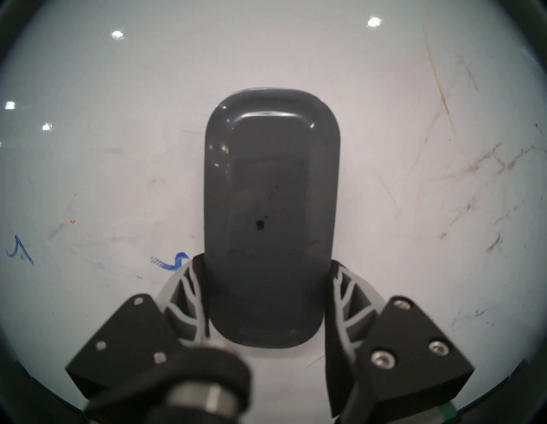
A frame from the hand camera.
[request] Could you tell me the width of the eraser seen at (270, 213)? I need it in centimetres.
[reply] 6.2cm
